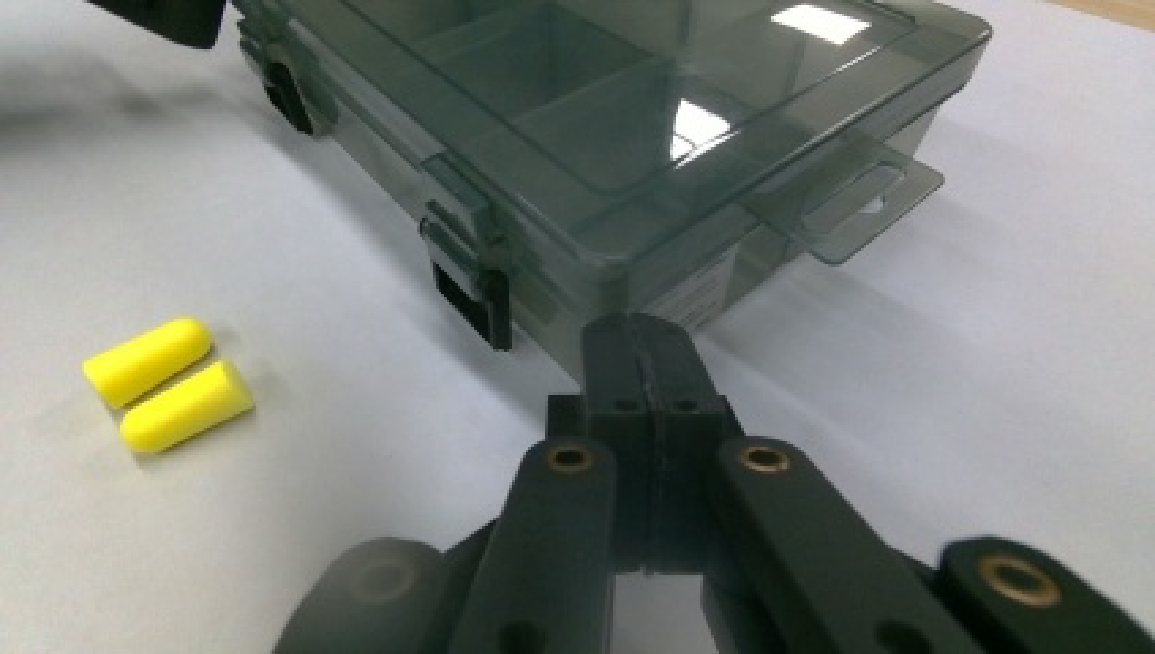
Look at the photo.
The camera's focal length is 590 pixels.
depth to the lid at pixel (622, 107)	13.3 cm
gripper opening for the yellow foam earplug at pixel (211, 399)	1.1 cm
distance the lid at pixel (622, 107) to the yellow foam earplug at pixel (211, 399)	11.1 cm
